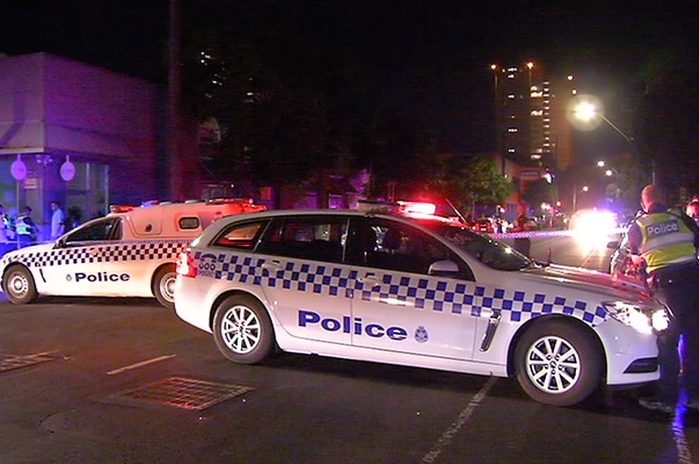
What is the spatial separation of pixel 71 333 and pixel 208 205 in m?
3.44

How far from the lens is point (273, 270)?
7656 millimetres

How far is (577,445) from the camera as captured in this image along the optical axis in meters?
5.39

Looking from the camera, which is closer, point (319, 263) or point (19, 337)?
point (319, 263)

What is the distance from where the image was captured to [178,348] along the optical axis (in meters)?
8.81

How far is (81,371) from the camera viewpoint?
7.66 metres

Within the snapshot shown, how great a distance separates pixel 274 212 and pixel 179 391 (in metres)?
2.15

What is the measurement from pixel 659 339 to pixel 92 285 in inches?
343

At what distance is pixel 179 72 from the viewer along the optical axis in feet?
52.8

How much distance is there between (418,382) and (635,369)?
2.02m

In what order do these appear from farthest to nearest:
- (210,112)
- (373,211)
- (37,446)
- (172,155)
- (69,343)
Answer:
(210,112) > (172,155) > (69,343) > (373,211) > (37,446)

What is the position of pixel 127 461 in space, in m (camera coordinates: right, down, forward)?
(-1.49, 1.54, 5.07)

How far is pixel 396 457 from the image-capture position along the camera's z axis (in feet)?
16.8

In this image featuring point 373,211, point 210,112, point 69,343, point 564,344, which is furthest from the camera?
point 210,112

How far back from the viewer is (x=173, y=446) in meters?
5.35

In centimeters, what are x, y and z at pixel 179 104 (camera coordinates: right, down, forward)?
(-368, -276, 1642)

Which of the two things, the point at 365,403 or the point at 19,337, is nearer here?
the point at 365,403

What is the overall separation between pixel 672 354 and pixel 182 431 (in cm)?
541

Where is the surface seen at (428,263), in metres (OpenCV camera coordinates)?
(0.73, 0.29, 7.00)

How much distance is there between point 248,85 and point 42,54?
5.32 metres

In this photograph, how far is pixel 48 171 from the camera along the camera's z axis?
20.1 m

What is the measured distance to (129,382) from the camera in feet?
23.7

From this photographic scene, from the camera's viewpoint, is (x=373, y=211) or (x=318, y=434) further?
(x=373, y=211)
